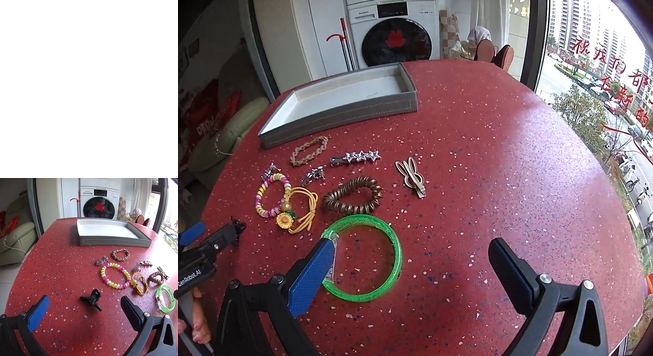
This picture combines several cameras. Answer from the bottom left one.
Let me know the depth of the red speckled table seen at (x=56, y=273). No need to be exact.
19 cm
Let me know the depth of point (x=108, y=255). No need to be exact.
23 cm
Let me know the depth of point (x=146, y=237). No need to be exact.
29 cm
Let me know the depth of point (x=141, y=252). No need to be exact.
26 cm
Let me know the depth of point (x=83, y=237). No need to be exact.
23 cm
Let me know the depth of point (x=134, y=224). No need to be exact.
51 cm
